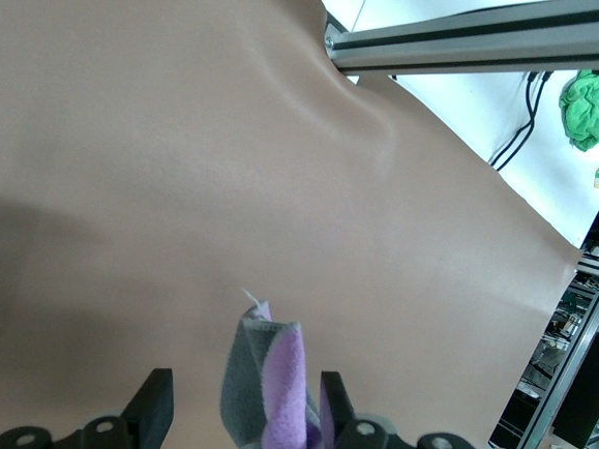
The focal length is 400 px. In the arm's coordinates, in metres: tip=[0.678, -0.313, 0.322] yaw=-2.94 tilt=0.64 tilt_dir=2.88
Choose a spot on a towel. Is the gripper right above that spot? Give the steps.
Towel: pixel (274, 397)
Going straight down, the gripper lands at: (88, 225)
Gap right in the image ≈ 0.016 m
Gap up in the image ≈ -0.006 m
Image right, in the arm's axes = (cos(yaw), sin(yaw)) = (cos(-2.94), sin(-2.94)) = (-0.980, -0.200)
Image up, in the arm's axes = (-sin(yaw), cos(yaw)) = (0.200, -0.980)
Move = gap right · image right + gap up · image up = 0.016 · (-0.980, -0.200) + (-0.006) · (0.200, -0.980) = (-0.017, 0.003) m
New position = tip + move = (0.678, -0.313) + (-0.017, 0.003) = (0.661, -0.310) m
Distance to move = √((-0.017)² + 0.003²) = 0.017 m
Lined up (within 0.02 m)? 0.017 < 0.02, so yes
